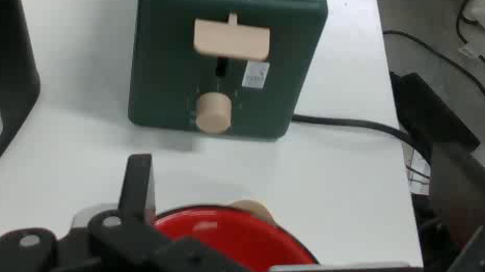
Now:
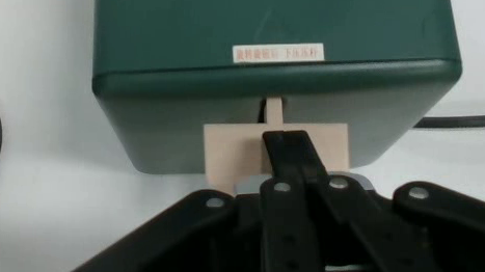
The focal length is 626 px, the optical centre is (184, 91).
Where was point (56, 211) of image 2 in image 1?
[69, 140]
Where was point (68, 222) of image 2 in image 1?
[76, 148]
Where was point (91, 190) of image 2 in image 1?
[95, 131]
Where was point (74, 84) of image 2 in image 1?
[91, 71]
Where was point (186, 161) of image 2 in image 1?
[167, 101]
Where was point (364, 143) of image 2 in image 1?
[278, 91]
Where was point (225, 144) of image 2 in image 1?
[205, 33]
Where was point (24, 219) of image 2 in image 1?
[46, 142]
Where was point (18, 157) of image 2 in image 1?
[47, 106]
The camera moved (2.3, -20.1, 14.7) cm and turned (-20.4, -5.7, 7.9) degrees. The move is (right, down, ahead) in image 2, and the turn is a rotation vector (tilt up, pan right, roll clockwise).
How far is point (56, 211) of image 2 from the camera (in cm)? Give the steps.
Match in image 1: (69, 140)
Lens distortion: small
With the camera's turn undone = (69, 140) rotated by (20.4, 5.7, -7.9) degrees = (122, -75)
Disparity in y = -75 - 211 = -286 px
Pixels from centre = -75 - 91 = -166 px
Depth = (focal length * move down - pixels from centre * move ahead) / disparity = (626 * (-20.1) - (-166) * 14.7) / (-286) = (-12582.6 - (-2440.2)) / (-286) = -10142.4 / (-286) = 35.5 cm
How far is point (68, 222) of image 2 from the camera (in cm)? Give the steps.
Match in image 1: (76, 148)
Lens distortion: small
With the camera's turn undone = (76, 148) rotated by (20.4, 5.7, -7.9) degrees = (131, -67)
Disparity in y = -67 - 222 = -289 px
Pixels from centre = -67 - 91 = -158 px
Depth = (focal length * move down - pixels from centre * move ahead) / disparity = (626 * (-20.1) - (-158) * 14.7) / (-289) = (-12582.6 - (-2322.6)) / (-289) = -10260 / (-289) = 35.5 cm
